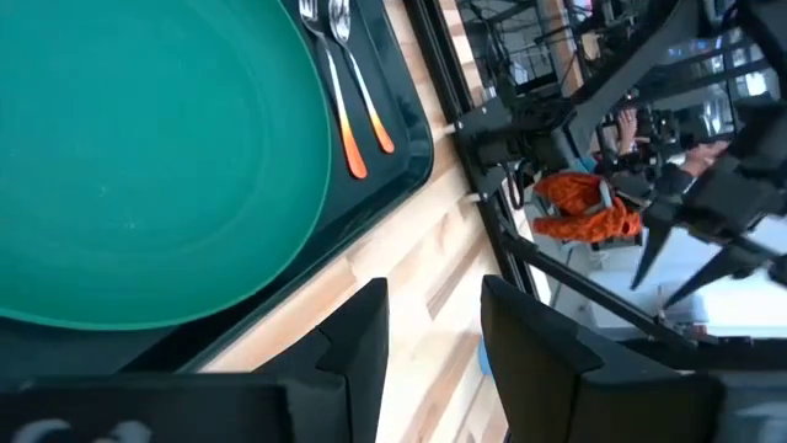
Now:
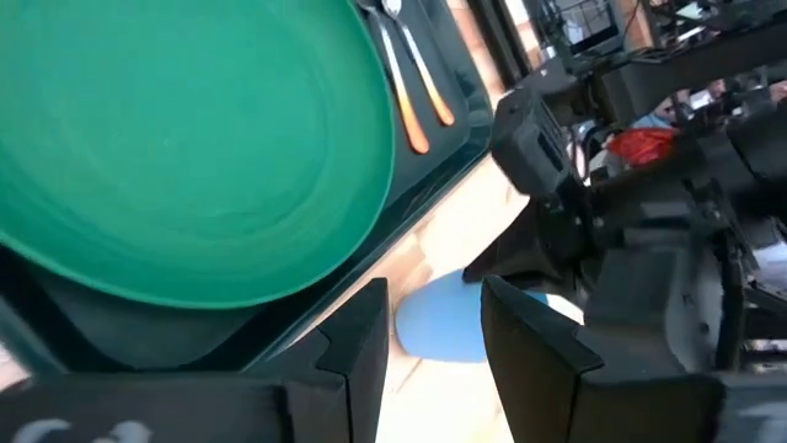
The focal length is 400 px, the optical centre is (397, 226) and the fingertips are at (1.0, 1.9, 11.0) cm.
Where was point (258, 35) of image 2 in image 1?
[196, 46]
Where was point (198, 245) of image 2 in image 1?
[110, 261]
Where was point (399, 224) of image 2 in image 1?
[332, 246]
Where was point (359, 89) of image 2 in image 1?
[299, 111]
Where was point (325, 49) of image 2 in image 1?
[266, 69]
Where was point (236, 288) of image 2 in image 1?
[152, 308]
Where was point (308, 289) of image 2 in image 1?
[232, 308]
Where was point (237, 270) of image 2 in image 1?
[153, 287]
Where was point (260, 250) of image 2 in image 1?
[180, 266]
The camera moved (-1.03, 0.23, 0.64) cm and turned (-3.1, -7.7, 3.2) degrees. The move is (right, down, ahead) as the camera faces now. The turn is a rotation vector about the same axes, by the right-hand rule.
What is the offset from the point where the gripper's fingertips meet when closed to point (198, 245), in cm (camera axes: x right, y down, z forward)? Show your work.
Match in image 1: (110, 261)
Lens distortion: small, but the shift is too small to rely on once the turn is undone
Depth: about 22.4 cm
Right of the camera = (x - centre x) * depth / focal length = (198 - 397) * 22.4 / 400 = -11.1 cm
Down from the camera = (y - centre y) * depth / focal length = (245 - 226) * 22.4 / 400 = 1.1 cm
From the fingertips = (right, down, depth) - fingertips = (-11.1, 1.1, 22.4) - (1.0, 1.9, 11.0) = (-12.1, -0.8, 11.4) cm
Is that point where the fingertips would close? no
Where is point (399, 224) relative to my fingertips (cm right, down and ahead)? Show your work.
Match in image 1: (332, 246)
Lens distortion: small
With the camera's turn undone = (332, 246) rotated by (3.1, 7.7, -3.2) degrees = (387, 226)
Disparity in x = 387 - 399 = -12 px
Pixels from centre = 387 - 397 = -10 px
Depth = (focal length * move right - pixels from centre * move ahead) / disparity = (400 * (-1.03) - (-10) * 0.64) / (-12) = (-412 - (-6.4)) / (-12) = -405.6 / (-12) = 33.8 cm
Right of the camera = (x - centre x) * depth / focal length = (399 - 397) * 33.8 / 400 = 0.2 cm
Down from the camera = (y - centre y) * depth / focal length = (224 - 226) * 33.8 / 400 = -0.2 cm
From the fingertips = (right, down, depth) - fingertips = (0.2, -0.2, 33.8) - (1.0, 1.9, 11.0) = (-0.8, -2.1, 22.8) cm
Is that point where the fingertips would close? no
